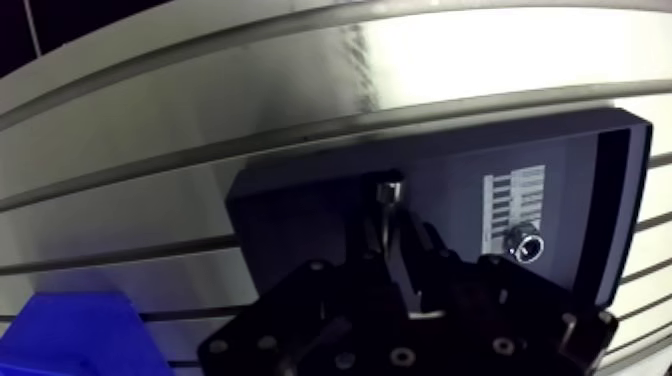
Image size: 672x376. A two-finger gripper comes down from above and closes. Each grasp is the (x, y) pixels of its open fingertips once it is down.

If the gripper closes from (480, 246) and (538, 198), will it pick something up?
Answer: No

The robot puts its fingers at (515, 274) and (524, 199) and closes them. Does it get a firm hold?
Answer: Yes

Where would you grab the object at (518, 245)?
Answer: [[494, 261], [549, 214]]

